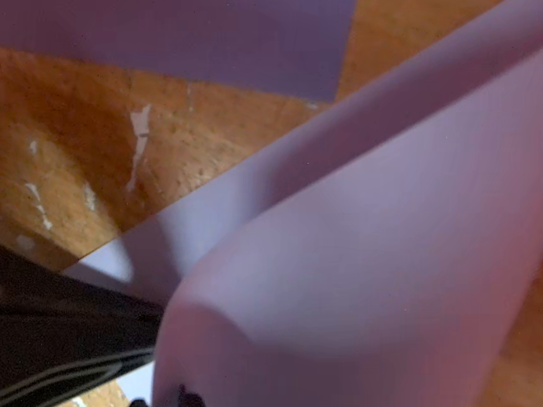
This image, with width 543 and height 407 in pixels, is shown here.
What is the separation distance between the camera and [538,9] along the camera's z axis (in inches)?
3.11

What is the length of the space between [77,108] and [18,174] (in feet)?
0.095

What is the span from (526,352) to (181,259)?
0.237ft

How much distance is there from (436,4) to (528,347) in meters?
0.065

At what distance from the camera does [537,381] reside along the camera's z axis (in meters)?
0.103

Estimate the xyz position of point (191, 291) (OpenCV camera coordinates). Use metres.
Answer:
(-0.020, 0.020, 0.102)

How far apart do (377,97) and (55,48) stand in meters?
0.073

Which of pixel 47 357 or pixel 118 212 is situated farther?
pixel 118 212

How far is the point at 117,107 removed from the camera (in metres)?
0.096

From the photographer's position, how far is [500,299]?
9.6cm

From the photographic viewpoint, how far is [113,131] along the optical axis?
0.323 ft

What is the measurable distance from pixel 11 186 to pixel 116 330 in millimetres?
54

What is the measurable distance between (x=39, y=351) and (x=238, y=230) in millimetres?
47

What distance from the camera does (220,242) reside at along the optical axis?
3.88 inches

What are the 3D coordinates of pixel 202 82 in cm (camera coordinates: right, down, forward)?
(-1.6, -2.5, 9.1)

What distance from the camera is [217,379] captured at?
107mm

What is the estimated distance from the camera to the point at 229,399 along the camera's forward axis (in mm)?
109

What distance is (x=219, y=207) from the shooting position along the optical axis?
0.323ft

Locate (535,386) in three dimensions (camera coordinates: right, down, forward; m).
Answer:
(0.050, 0.034, 0.103)

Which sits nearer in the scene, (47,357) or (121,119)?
(47,357)
